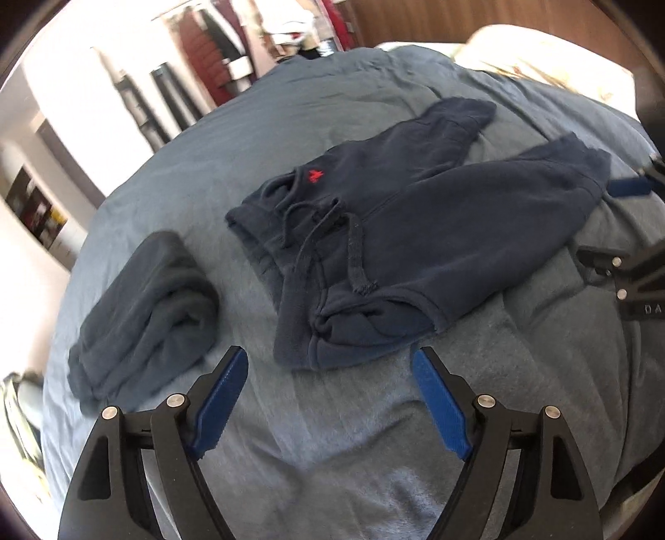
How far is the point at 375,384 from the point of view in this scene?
164 millimetres

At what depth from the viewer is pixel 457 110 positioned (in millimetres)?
336

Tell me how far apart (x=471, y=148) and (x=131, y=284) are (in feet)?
1.616

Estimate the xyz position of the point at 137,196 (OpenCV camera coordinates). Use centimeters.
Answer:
(-68.5, -30.8, 68.4)

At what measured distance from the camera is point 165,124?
1.283 meters

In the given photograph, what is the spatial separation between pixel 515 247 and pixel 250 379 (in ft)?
0.806

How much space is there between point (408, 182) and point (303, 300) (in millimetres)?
162

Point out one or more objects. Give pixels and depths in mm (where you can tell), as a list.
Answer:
- grey-blue bedcover [341, 448]: 147 mm
- folded dark garment [145, 315]: 214 mm
- clothes rack [266, 37]

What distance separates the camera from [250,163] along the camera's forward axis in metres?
0.446

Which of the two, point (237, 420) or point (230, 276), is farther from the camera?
point (230, 276)

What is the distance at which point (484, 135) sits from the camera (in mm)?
298

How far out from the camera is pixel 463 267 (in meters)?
0.165

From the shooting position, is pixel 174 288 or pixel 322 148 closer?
pixel 174 288

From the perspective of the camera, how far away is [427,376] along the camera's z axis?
0.306 feet

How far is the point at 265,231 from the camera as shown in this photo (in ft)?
0.842

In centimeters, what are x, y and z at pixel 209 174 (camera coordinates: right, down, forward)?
(-27.2, -24.5, 49.3)

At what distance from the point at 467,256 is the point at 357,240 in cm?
9.5
